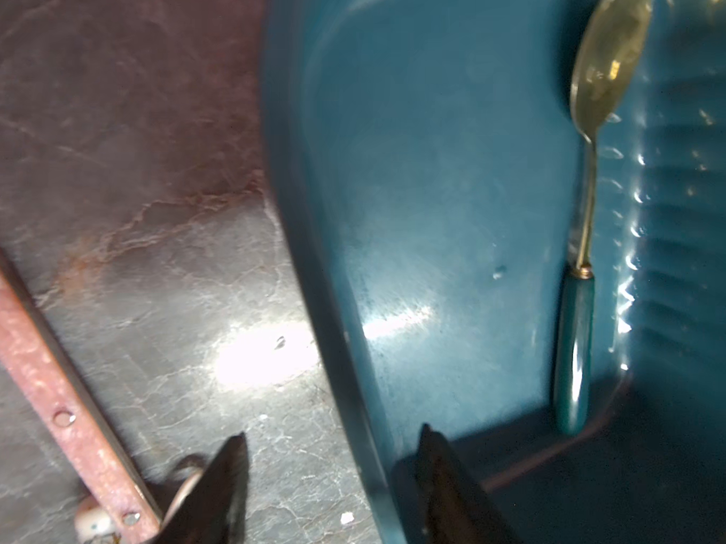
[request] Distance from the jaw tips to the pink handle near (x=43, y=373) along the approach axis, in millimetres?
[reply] 20 millimetres
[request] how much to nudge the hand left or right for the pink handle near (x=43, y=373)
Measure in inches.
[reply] 3.5 inches to the left
